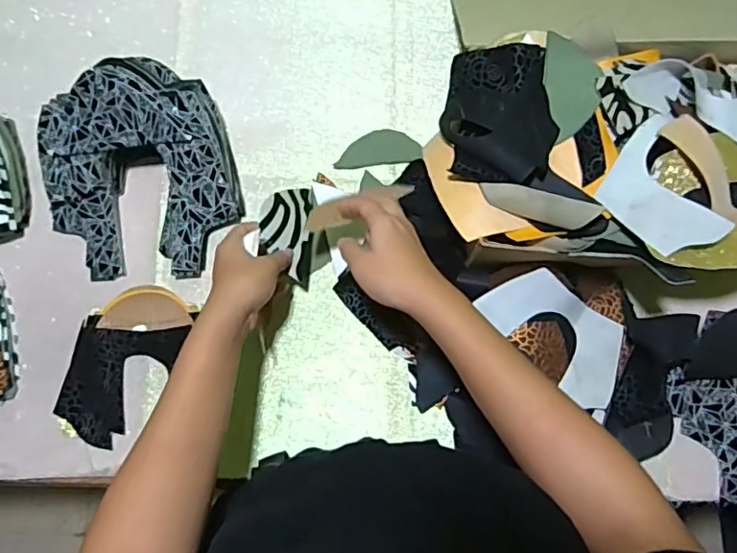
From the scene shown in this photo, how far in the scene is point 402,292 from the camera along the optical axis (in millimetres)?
428

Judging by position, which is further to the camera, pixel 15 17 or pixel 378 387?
pixel 15 17

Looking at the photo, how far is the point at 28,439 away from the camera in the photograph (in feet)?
1.84

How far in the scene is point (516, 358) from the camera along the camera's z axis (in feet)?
1.31

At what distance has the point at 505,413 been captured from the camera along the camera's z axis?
386 mm

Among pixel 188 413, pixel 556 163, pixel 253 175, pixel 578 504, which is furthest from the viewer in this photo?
pixel 253 175

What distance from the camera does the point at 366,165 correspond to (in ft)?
2.02

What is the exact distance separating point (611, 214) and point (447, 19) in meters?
0.33

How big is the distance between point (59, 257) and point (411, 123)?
1.377ft

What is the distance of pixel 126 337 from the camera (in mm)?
572

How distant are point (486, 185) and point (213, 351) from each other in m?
0.27

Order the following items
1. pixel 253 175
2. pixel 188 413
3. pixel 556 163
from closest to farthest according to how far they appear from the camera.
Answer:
pixel 188 413, pixel 556 163, pixel 253 175

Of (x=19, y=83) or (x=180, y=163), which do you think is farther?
(x=19, y=83)

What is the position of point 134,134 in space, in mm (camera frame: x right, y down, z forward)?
(-236, -143, 564)

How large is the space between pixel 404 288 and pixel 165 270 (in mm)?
298

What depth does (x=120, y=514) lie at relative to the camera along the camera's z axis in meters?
0.36

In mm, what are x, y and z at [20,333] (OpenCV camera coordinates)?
(-367, 60, 591)

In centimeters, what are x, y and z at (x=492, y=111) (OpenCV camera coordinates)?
(10.9, -14.4, 48.0)

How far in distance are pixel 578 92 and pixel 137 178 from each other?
47.3 centimetres

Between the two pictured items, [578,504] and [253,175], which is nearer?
[578,504]

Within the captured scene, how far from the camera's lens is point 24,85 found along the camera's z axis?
65.4 centimetres

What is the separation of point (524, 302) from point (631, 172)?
0.497ft

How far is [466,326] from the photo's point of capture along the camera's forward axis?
412 millimetres
